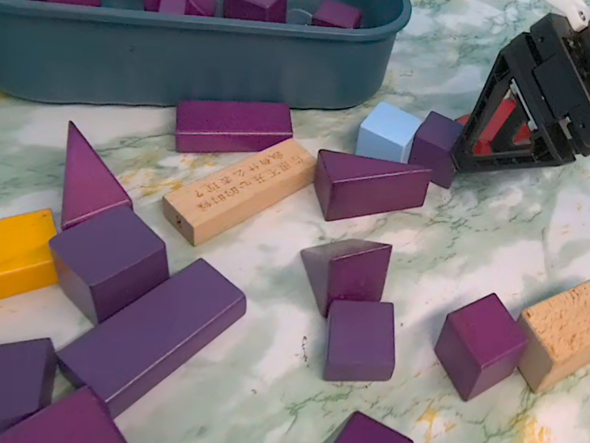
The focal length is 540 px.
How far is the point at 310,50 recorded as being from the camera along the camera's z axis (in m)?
0.335

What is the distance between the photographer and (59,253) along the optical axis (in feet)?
0.865

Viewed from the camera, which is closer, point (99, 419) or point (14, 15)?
point (99, 419)

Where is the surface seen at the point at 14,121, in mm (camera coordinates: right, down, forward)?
(-136, -51, 355)

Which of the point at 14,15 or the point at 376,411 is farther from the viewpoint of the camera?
the point at 14,15

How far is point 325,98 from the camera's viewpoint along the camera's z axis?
370 millimetres

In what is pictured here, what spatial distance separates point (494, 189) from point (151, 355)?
0.215 meters

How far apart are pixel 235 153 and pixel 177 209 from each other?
6.3 cm

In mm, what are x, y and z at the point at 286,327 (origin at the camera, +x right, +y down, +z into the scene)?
(-1, 46, 278)

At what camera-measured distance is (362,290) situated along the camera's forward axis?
275mm

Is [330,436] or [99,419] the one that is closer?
[99,419]

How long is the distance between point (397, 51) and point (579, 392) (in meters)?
0.294

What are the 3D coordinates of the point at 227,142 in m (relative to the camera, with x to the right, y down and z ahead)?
(-0.034, -0.043, 0.346)

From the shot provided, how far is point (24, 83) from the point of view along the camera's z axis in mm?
349

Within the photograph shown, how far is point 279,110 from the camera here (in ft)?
1.176

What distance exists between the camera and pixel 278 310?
283mm

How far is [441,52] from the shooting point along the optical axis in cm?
45.4

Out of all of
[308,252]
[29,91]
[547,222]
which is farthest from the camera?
[29,91]

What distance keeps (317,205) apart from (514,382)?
0.143m

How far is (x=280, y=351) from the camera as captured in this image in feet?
0.885

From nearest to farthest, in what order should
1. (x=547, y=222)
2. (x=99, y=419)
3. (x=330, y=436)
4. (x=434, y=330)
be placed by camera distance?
(x=99, y=419) → (x=330, y=436) → (x=434, y=330) → (x=547, y=222)

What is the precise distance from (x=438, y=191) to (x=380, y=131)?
0.053 meters
